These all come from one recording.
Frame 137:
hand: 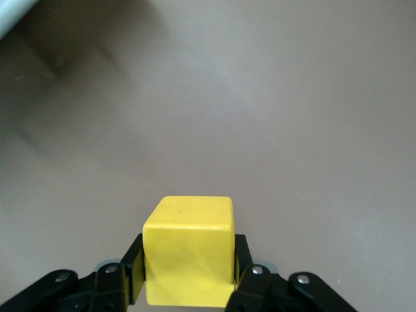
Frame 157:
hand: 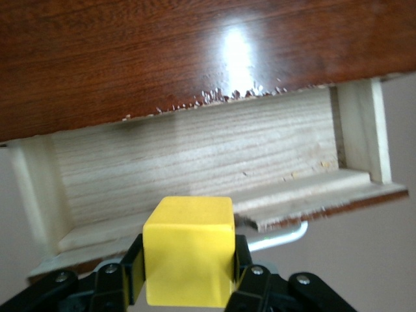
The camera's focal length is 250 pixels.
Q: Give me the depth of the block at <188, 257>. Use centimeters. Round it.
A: I'd say 13 cm.
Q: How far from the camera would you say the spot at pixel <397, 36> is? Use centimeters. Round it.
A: 19 cm or so.
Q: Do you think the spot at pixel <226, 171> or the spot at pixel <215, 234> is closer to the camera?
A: The spot at pixel <215, 234>, by the look of it.
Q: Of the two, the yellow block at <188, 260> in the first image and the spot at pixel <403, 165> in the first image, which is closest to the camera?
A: It looks like the yellow block at <188, 260> in the first image is nearer.
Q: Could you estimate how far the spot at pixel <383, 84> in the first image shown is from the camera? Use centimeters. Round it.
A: I'd say 33 cm.
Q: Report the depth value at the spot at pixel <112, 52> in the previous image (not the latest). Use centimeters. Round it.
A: Approximately 35 cm.
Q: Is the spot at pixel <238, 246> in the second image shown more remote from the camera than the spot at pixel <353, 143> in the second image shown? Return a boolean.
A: False
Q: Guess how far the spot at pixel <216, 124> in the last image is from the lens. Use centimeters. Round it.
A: That's 27 cm.
